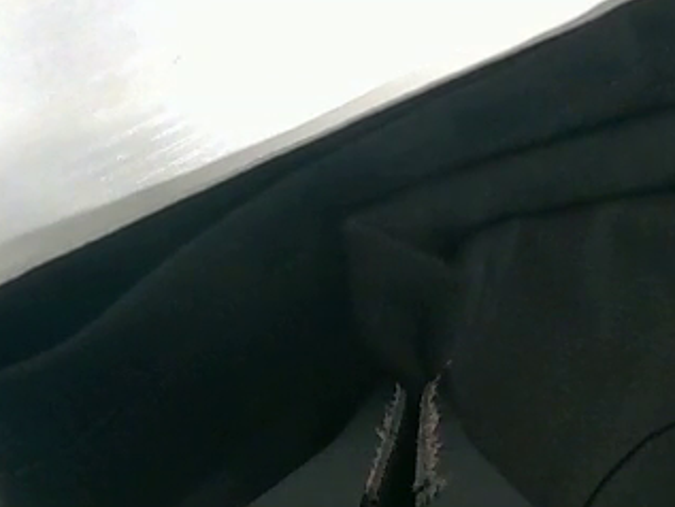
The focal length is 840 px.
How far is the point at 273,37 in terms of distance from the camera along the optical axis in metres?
0.142

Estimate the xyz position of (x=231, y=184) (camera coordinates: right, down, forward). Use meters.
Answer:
(-0.017, -0.012, 0.144)

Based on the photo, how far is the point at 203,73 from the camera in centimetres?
13.7

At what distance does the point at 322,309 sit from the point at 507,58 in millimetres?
65

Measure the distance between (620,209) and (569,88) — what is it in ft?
0.102

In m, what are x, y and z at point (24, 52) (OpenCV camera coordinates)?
(-0.043, -0.028, 0.124)

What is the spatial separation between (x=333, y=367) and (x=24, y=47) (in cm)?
7.3

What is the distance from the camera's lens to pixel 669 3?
7.42 inches

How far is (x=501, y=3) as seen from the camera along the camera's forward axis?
16.6 cm

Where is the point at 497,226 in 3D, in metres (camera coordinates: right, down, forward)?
(0.033, -0.006, 0.171)

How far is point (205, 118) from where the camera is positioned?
5.48 inches

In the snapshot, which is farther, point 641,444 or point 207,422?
point 641,444

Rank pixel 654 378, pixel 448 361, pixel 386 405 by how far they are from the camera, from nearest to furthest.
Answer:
pixel 386 405 → pixel 448 361 → pixel 654 378

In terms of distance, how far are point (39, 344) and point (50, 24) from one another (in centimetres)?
4.6

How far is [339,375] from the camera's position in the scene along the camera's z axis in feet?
0.515

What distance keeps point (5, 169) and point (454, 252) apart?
0.082 metres

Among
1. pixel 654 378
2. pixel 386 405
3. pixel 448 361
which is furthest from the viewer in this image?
pixel 654 378

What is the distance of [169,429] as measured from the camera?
5.55 inches

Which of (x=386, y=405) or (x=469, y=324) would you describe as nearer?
(x=386, y=405)

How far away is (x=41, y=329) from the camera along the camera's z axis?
13.1 cm

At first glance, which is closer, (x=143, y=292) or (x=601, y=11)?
(x=143, y=292)

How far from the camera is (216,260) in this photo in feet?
0.461

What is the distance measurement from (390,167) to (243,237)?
1.27 inches
